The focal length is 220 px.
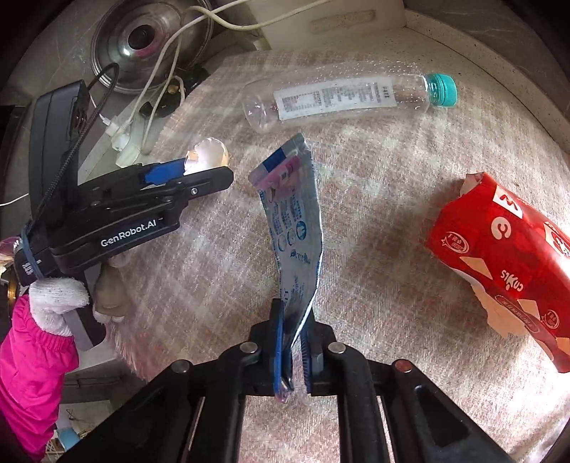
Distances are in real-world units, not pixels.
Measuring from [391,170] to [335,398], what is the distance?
0.165 m

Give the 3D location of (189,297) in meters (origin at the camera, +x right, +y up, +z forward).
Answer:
(-0.086, -0.045, 0.176)

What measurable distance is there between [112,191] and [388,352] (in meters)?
0.236

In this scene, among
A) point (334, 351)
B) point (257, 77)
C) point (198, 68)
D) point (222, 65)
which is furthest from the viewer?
point (198, 68)

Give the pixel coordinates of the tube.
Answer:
[295, 227]

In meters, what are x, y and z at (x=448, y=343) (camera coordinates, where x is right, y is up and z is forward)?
(0.098, -0.058, 0.097)

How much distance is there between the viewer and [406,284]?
0.406ft

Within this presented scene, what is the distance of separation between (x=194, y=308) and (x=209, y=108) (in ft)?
0.847

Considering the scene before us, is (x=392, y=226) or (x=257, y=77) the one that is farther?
(x=257, y=77)

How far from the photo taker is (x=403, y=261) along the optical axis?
12.9 cm

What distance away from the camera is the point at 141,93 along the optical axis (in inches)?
9.11

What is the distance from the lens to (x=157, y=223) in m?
0.106

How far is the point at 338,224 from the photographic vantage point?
150mm

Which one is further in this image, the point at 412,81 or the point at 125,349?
the point at 125,349

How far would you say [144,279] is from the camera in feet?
0.667

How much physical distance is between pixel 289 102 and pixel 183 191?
0.141m

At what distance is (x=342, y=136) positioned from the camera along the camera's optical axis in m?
0.168

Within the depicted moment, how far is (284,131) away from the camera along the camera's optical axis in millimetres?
190
